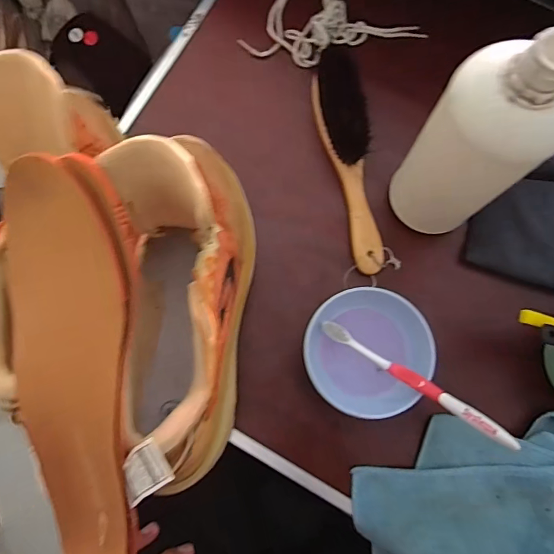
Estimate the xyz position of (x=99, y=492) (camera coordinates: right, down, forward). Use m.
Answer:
(-0.124, 0.151, 0.300)

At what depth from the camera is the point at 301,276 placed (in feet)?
1.488

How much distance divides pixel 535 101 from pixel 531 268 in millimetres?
218

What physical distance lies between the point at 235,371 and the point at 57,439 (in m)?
0.157

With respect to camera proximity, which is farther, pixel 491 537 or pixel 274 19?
pixel 274 19

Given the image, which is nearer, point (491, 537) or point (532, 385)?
point (491, 537)

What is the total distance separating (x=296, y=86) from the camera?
0.475 metres

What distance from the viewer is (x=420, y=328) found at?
0.382 metres

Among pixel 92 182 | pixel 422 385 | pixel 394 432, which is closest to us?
pixel 92 182

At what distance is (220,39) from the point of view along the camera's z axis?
486 millimetres

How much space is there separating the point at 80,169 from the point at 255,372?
0.807ft

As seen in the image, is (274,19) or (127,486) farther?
(274,19)

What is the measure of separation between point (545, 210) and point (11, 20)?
127.2cm

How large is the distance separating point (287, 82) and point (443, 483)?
43.4 cm

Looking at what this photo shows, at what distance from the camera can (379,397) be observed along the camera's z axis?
0.380m

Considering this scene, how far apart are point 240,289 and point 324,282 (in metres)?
0.093

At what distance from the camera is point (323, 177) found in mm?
469

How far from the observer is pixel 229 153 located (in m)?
0.467

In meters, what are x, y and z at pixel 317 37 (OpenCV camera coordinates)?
(0.045, -0.266, 0.477)

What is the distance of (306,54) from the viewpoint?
1.586ft

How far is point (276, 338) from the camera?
433 mm

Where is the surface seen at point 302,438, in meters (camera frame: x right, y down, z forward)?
(0.024, 0.155, 0.412)

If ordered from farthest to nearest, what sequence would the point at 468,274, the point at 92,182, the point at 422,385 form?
1. the point at 468,274
2. the point at 422,385
3. the point at 92,182
